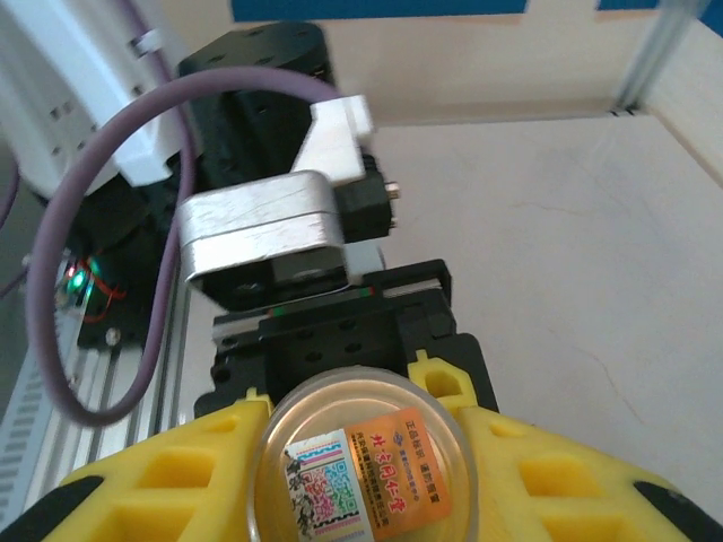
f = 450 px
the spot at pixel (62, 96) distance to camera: 313 millimetres
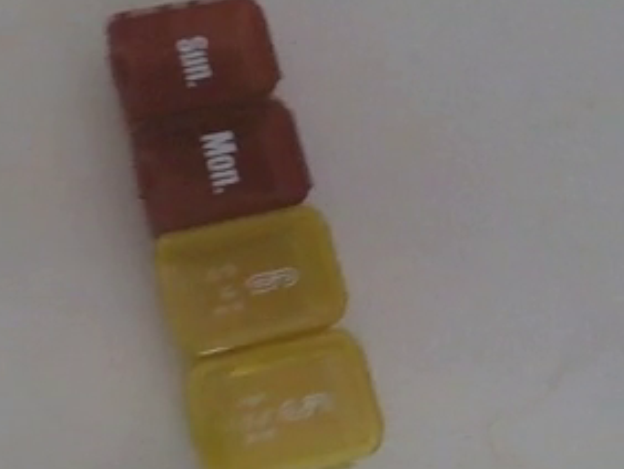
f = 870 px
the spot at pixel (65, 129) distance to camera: 222 millimetres
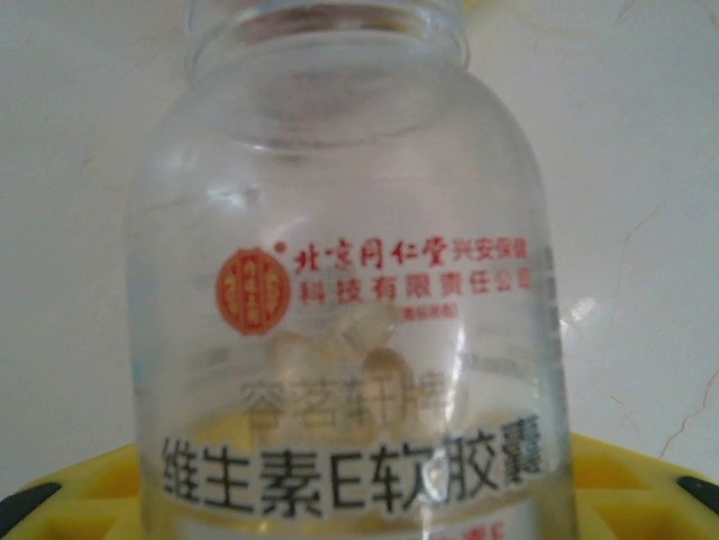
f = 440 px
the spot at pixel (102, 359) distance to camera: 139 millimetres
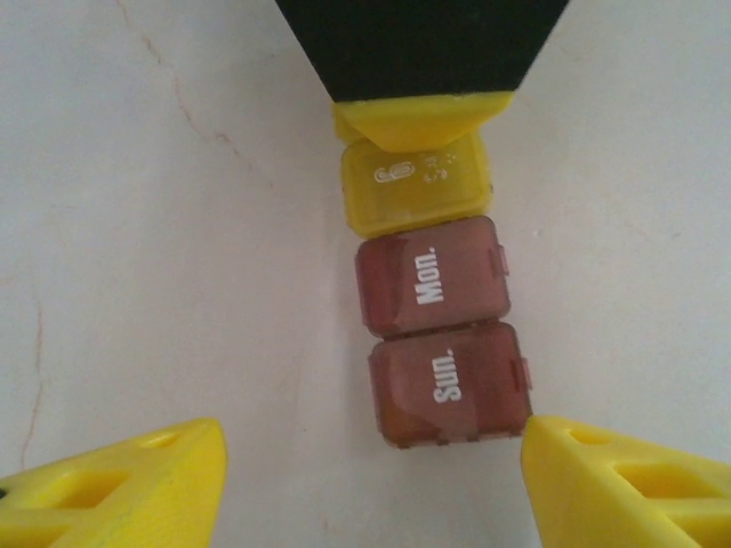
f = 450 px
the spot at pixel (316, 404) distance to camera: 148 millimetres
